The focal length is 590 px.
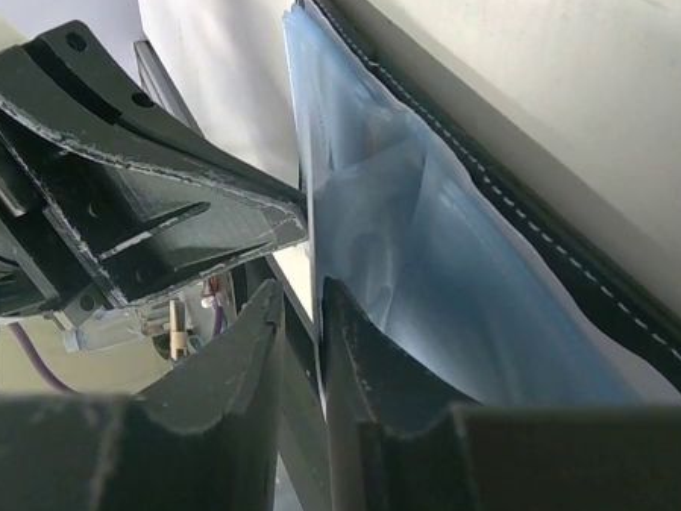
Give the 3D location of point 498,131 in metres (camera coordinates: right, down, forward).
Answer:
(0.031, -0.024, 0.116)

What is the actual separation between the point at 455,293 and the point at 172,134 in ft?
0.417

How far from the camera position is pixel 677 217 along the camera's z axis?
8.6 centimetres

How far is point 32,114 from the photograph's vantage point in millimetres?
186

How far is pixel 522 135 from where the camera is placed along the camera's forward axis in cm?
11.0

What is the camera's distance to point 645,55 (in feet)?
0.271

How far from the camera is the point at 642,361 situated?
0.090 meters

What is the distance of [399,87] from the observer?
0.131 metres

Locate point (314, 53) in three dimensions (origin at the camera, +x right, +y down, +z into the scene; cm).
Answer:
(-0.7, -5.4, 15.5)

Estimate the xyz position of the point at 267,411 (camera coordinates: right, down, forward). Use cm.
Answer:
(-1.1, 2.4, 9.3)

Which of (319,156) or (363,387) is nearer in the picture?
(363,387)

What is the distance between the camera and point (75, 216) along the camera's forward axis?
0.202m

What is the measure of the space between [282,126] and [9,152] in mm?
102

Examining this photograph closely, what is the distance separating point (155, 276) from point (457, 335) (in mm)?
134

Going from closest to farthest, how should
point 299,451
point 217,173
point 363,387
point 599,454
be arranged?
1. point 599,454
2. point 363,387
3. point 217,173
4. point 299,451

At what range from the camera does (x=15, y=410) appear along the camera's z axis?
1.31 inches

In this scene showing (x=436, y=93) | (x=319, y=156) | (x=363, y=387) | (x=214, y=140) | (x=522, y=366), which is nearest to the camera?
(x=363, y=387)

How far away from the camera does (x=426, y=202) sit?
12.7 cm

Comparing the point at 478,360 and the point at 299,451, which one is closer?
the point at 478,360

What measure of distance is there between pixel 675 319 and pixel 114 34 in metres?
0.680

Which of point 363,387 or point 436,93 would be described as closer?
point 363,387

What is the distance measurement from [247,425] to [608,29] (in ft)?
0.245

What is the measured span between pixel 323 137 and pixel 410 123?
4.2 centimetres
